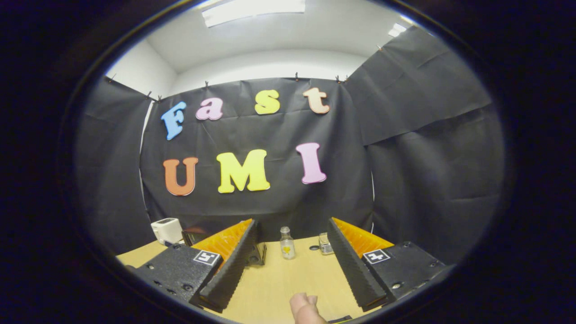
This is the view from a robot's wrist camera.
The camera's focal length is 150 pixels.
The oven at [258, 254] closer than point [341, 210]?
Yes.
